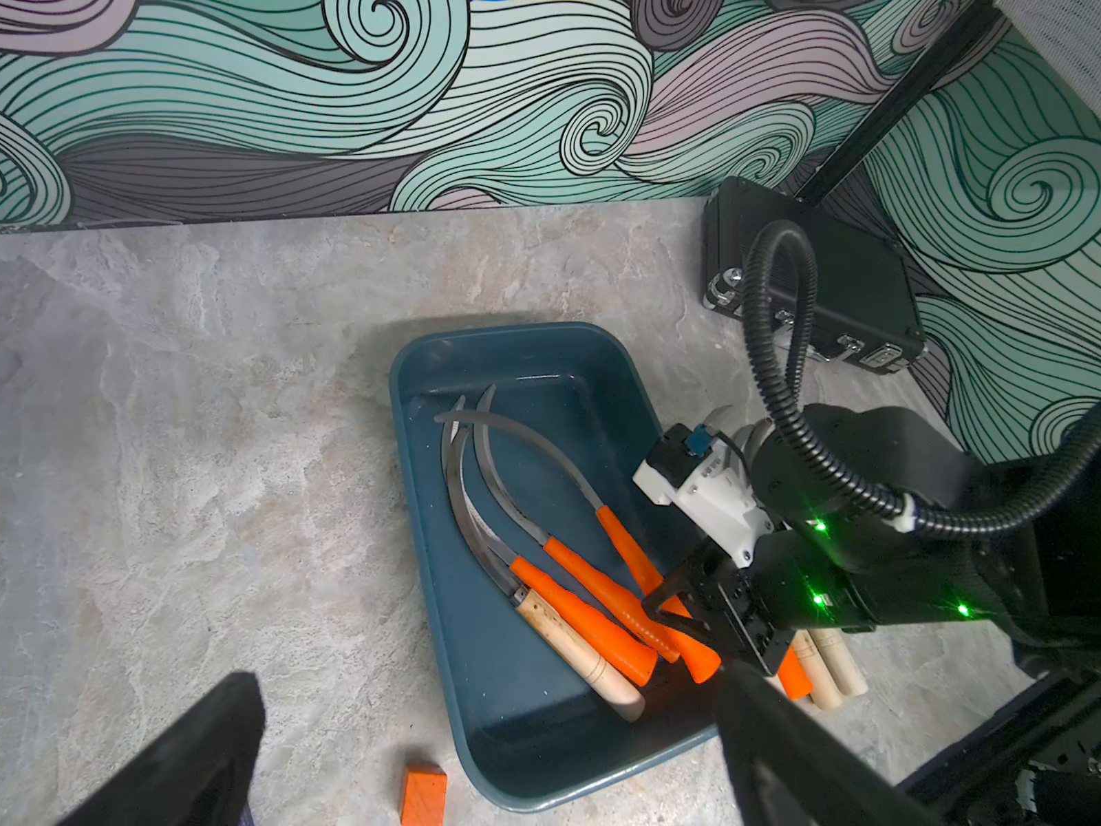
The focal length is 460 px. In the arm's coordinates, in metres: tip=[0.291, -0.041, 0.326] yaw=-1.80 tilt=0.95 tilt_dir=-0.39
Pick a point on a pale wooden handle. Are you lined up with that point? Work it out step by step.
Pale wooden handle: pixel (572, 642)
Going straight down, the gripper lands at: (407, 673)
Gap right in the picture: about 0.135 m
Gap up in the picture: about 0.020 m
Picture right, in the arm's axes = (cos(yaw), sin(yaw)) = (cos(-1.80), sin(-1.80)) = (-0.227, -0.974)
Picture up, in the arm's axes = (-sin(yaw), cos(yaw)) = (0.974, -0.227)
Move = gap right * picture right + gap up * picture up = 0.135 * (-0.227, -0.974) + 0.020 * (0.974, -0.227) = (-0.011, -0.136) m
New position = tip + move = (0.291, -0.041) + (-0.011, -0.136) = (0.280, -0.177) m
Length of the move = sqrt((-0.011)^2 + (-0.136)^2) = 0.136 m
Lined up (within 0.02 m)? 0.136 >= 0.02, so no
